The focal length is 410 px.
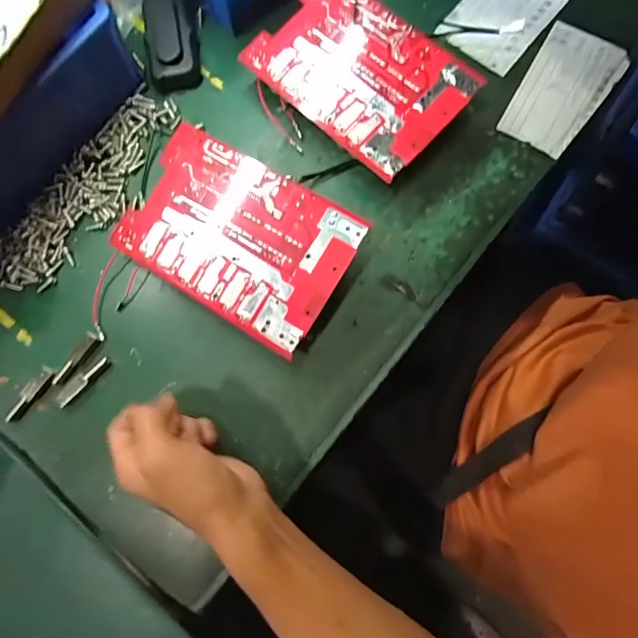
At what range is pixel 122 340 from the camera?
367 mm

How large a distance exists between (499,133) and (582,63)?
0.421 feet

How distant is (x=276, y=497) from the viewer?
0.341 m

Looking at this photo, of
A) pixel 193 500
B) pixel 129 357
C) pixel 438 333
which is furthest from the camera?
pixel 438 333

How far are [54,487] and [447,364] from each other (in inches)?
20.47

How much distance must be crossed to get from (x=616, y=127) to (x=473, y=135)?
309mm

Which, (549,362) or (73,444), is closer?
(73,444)

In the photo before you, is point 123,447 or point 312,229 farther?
point 312,229

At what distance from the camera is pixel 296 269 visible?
334 mm

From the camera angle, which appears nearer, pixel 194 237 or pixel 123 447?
pixel 123 447

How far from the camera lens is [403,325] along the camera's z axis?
1.217 ft

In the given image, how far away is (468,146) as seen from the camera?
16.01 inches

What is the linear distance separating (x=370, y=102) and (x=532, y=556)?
400mm

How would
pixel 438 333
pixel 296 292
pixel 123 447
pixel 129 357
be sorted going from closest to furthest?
pixel 123 447 → pixel 296 292 → pixel 129 357 → pixel 438 333

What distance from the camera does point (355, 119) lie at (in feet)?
1.230

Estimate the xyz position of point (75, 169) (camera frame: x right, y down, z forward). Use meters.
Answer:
(-0.236, -0.145, 0.393)

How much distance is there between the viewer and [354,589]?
0.890 ft

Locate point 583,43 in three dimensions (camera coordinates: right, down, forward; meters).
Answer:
(0.280, -0.292, 0.431)

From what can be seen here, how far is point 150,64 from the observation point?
0.410 metres

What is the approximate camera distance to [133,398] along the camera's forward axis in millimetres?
356

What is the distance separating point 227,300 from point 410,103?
0.244m

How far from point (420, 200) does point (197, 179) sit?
0.688ft

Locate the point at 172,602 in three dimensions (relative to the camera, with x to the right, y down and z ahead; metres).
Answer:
(-0.118, 0.227, 0.325)
